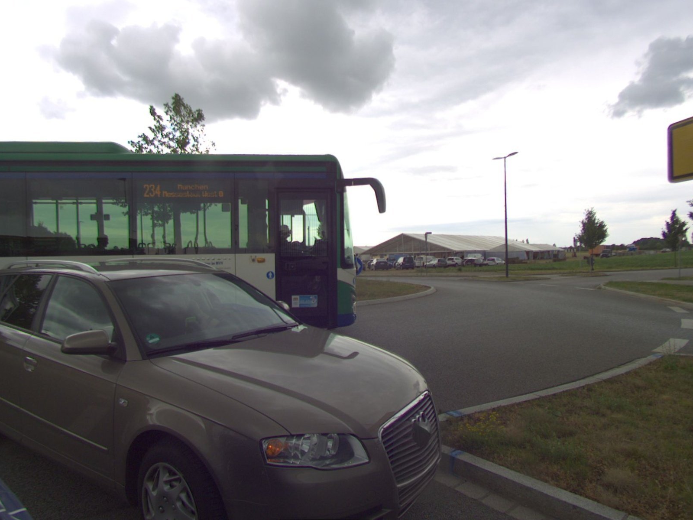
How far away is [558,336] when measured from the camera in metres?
7.63

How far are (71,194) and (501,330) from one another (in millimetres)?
8625

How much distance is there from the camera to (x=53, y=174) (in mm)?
6125

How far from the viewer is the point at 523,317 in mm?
10113

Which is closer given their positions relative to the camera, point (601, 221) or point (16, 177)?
point (16, 177)

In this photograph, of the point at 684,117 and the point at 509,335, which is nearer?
the point at 684,117

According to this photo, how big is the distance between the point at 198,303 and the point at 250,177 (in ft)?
10.2

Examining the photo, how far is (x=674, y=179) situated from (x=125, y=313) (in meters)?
4.94

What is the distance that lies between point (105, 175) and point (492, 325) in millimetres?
7433

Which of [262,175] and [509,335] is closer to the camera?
[262,175]

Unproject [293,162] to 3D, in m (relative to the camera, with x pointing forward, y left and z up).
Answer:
(6.57, 0.82, 1.45)

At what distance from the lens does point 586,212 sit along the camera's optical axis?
4384 cm

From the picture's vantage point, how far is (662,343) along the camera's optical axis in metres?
7.12

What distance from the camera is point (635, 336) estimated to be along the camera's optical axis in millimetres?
7669

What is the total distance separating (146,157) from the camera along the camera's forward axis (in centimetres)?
635

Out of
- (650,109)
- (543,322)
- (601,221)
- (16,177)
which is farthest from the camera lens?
(601,221)

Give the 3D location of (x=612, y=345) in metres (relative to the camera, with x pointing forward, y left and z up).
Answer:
(6.93, -4.11, -1.29)

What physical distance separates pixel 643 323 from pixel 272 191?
811 cm

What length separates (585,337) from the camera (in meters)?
7.57

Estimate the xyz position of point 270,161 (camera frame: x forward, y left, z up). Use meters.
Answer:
(6.54, 1.17, 1.47)

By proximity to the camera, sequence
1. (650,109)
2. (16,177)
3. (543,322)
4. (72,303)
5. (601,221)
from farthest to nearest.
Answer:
(601,221), (543,322), (16,177), (650,109), (72,303)

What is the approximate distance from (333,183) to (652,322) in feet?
24.6

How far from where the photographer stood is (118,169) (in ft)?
20.5
